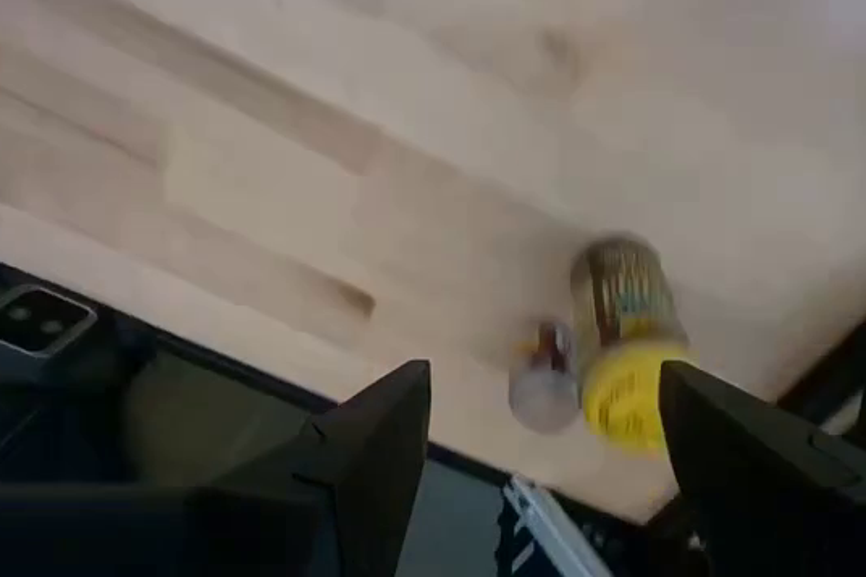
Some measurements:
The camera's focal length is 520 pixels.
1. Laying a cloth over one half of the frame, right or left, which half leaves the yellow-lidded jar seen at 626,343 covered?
right
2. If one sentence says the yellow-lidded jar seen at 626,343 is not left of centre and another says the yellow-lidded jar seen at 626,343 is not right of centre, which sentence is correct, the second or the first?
the first
